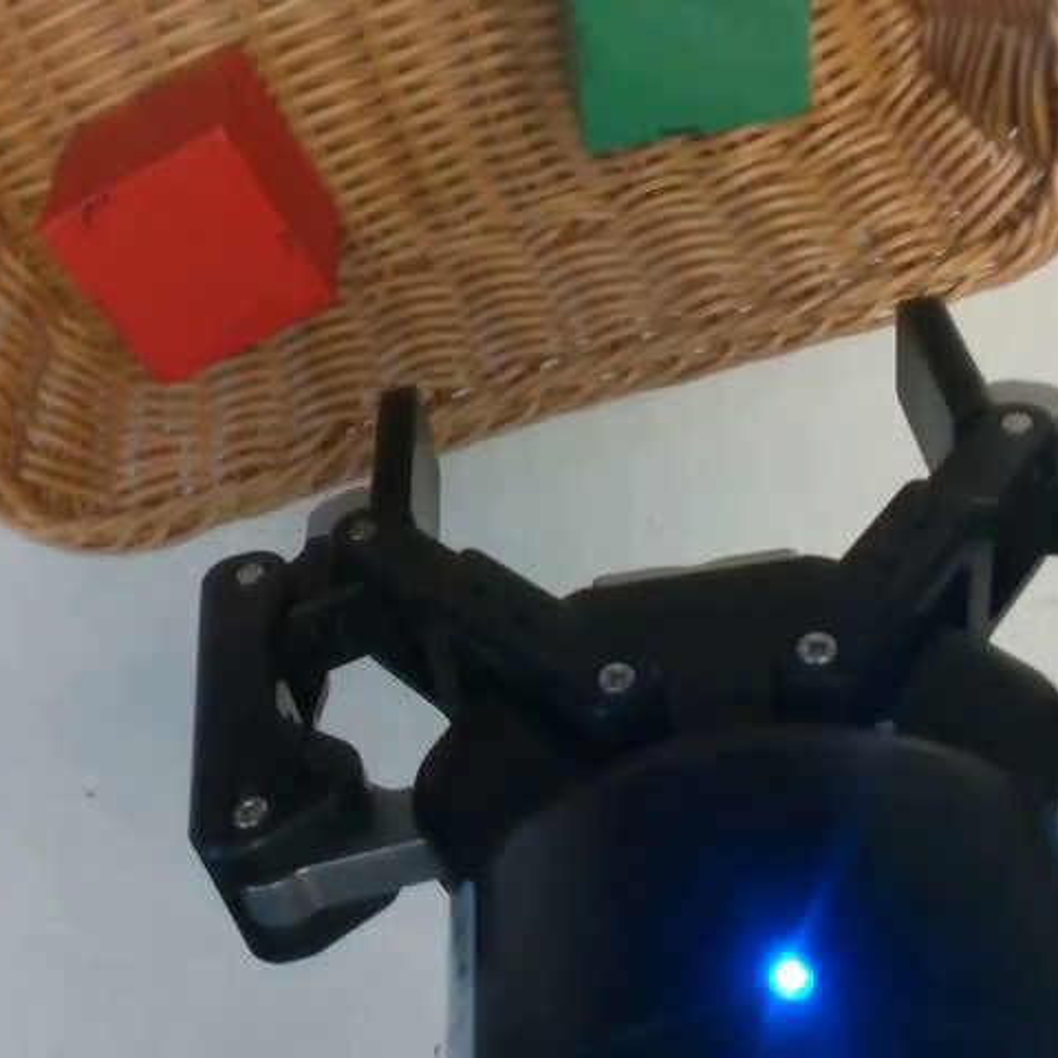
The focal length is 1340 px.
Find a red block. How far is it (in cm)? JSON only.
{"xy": [197, 214], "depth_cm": 29.7}
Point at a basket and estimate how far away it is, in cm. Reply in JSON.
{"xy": [492, 333], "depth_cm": 35.1}
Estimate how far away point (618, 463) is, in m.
0.428
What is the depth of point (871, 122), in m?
0.348
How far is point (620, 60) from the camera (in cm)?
27.8
